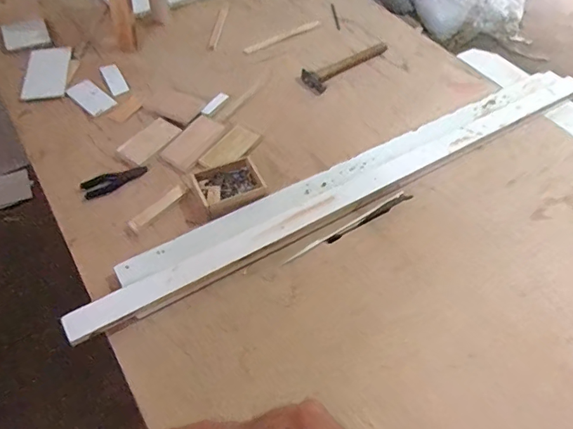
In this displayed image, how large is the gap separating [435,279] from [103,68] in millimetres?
1000

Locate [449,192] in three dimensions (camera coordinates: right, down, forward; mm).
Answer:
(365, -49, 1020)

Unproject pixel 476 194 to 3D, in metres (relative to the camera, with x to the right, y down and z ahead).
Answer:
(0.424, -0.045, 1.021)

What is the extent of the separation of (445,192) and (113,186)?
2.455 feet

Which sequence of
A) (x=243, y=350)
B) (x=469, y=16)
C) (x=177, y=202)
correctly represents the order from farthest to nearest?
(x=469, y=16)
(x=177, y=202)
(x=243, y=350)

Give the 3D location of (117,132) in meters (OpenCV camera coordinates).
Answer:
(-0.410, -0.199, 1.043)

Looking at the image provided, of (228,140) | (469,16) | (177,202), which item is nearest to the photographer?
(177,202)

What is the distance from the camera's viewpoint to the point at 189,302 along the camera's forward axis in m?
0.81

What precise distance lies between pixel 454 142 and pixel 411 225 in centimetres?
26.4

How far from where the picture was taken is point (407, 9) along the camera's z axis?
8.637 ft

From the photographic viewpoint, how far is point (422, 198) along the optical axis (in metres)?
1.01

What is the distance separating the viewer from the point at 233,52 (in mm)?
1233

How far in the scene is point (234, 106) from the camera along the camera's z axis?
3.652 ft

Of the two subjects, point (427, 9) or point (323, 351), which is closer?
point (323, 351)

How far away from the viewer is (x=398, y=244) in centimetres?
93.6

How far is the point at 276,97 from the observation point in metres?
1.15

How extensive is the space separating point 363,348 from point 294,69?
776mm

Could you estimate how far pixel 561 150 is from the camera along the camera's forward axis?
1114mm

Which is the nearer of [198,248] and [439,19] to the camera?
[198,248]

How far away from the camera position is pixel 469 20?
2.55 m

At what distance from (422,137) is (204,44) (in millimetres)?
635

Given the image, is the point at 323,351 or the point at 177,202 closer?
the point at 323,351

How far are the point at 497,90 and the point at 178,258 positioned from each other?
95.8 centimetres
